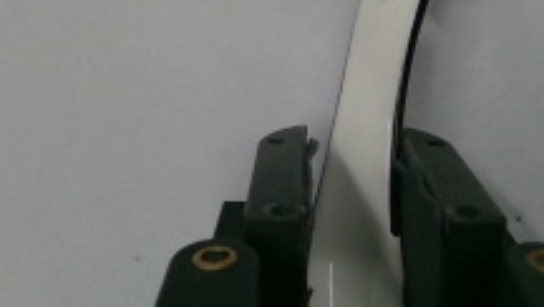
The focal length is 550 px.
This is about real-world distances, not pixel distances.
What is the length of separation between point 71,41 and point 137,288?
0.202 ft

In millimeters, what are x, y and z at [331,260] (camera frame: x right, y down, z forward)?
(9, 17, 86)

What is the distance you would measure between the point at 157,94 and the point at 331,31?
4.2 centimetres

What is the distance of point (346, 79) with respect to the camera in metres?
0.097

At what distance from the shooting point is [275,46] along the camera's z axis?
12.2cm

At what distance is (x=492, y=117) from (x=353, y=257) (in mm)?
46

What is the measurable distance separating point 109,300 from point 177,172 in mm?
30

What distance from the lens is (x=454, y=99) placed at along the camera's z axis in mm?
111

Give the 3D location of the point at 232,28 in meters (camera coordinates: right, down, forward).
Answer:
(-0.009, -0.029, 0.126)

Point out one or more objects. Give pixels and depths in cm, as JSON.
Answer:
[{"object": "spoon", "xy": [384, 44], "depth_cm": 9.3}]

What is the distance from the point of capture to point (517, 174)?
0.105 m

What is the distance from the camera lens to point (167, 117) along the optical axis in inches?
4.85

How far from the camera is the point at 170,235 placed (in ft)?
0.382

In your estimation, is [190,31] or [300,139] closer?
[300,139]

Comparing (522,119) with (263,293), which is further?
(522,119)

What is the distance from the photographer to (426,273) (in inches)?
2.84

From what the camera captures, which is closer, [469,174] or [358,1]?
[469,174]

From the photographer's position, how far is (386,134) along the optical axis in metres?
0.088
